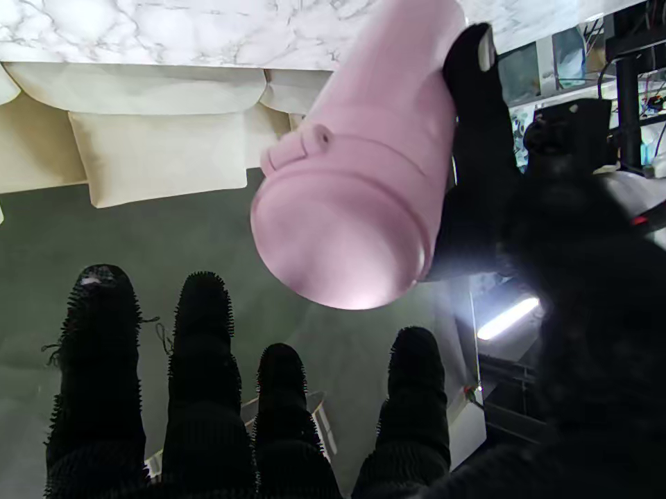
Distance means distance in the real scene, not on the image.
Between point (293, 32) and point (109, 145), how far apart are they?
34.0cm

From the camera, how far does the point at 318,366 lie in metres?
0.905

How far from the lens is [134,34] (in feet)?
1.270

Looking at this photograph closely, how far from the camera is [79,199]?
1.773ft

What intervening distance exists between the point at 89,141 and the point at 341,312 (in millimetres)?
680

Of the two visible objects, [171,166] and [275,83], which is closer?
[171,166]

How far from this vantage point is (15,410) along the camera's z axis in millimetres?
455

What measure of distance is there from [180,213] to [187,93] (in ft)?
0.701

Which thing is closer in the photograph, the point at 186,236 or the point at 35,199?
the point at 35,199

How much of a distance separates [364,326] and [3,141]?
872 mm

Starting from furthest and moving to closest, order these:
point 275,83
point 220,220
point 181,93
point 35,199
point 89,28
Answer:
point 275,83 → point 220,220 → point 181,93 → point 35,199 → point 89,28

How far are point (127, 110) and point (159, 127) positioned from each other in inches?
2.32

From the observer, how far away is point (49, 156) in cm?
50.9

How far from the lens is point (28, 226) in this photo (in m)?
0.484

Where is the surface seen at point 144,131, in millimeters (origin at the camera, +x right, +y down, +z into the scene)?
(-322, -203, 616)

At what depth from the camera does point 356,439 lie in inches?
37.77

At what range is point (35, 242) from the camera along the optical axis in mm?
489

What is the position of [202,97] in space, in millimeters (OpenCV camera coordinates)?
(-239, -278, 670)

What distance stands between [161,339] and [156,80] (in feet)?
1.456

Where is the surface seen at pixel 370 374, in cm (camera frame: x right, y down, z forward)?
(9.6, 33.9, 104.1)

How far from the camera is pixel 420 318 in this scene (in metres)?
1.281

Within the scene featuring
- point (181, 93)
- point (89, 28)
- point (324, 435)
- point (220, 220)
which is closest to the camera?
point (89, 28)

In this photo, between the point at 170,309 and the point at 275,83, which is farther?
the point at 275,83
